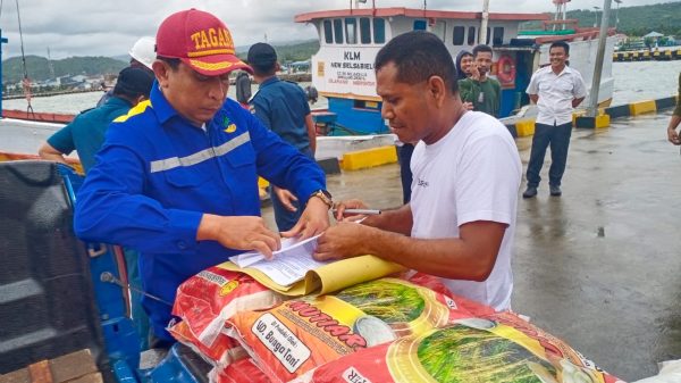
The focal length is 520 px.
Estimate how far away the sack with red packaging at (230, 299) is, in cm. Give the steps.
Edge pixels: (172, 313), (282, 297)
True size ≈ 29.0 cm
Apparent size = √((282 - 172)² + (313 - 297)²) = 111 px
Distance = focal length · true size / apparent size = 520 · 29.0 / 111 = 135.9 cm
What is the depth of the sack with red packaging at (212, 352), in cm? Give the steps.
Edge pixels: (170, 328), (248, 356)
True size ≈ 21.0 cm
Apparent size = √((248 - 170)² + (356 - 328)²) = 83 px
Distance = focal length · true size / apparent size = 520 · 21.0 / 83 = 131.6 cm
